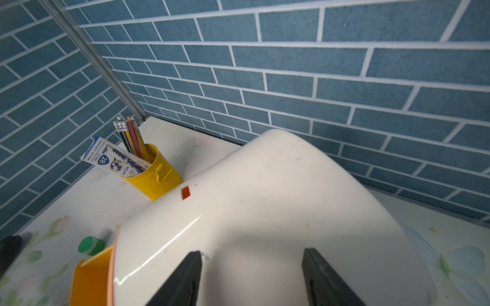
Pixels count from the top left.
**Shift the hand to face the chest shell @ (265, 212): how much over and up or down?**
Slide 1.1 centimetres right and 0.6 centimetres up.

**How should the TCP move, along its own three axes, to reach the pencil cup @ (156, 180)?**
Move 20.9 centimetres left, 12.8 centimetres down and 26.4 centimetres forward.

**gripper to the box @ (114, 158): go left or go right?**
Left.

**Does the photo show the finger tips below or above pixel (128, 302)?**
The finger tips appear above pixel (128, 302) in the photo.

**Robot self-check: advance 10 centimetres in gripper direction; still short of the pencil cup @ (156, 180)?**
yep

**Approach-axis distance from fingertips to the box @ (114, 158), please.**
24.3 centimetres more.

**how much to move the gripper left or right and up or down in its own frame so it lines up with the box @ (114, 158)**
In the end effector's frame, pointing the fingers straight at the box @ (114, 158) calls for a shift of 27.1 centimetres left and 6.7 centimetres down.

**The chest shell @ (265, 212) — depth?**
That's 11.6 centimetres.

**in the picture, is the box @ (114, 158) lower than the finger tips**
Nope.

